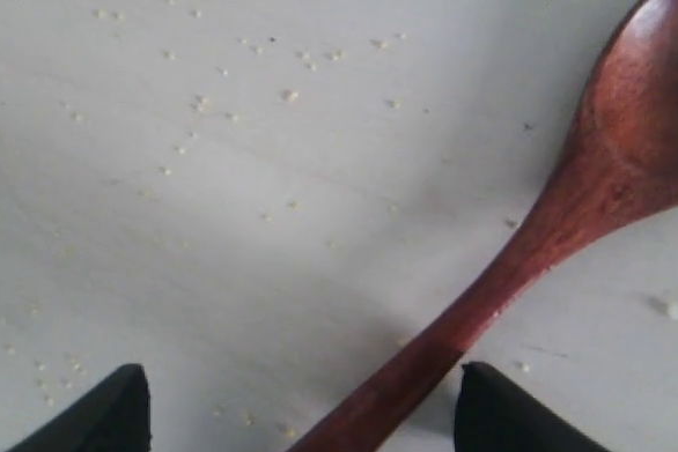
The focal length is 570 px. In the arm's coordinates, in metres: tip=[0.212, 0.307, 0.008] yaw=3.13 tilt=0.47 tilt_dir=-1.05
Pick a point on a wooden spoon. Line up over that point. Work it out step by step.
Wooden spoon: at (616, 176)
Spot straight below the gripper: (322, 390)
Offset right in the image ~ 0.062 m
Offset up in the image ~ 0.049 m
Image right, in the arm's axes = (cos(yaw), sin(yaw)) = (cos(3.13), sin(3.13)) = (-1.000, 0.012)
Image up, in the arm's axes = (-sin(yaw), cos(yaw)) = (-0.012, -1.000)
Move = offset right * image right + offset up * image up = 0.062 * (-1.000, 0.012) + 0.049 * (-0.012, -1.000) = (-0.063, -0.048) m
Goal = tip + move = (0.212, 0.307) + (-0.063, -0.048) = (0.149, 0.259) m
Distance to move = sqrt((-0.063)**2 + (-0.048)**2) = 0.079 m
Lined up to begin with (within 0.02 m)? 0.079 >= 0.02, so no
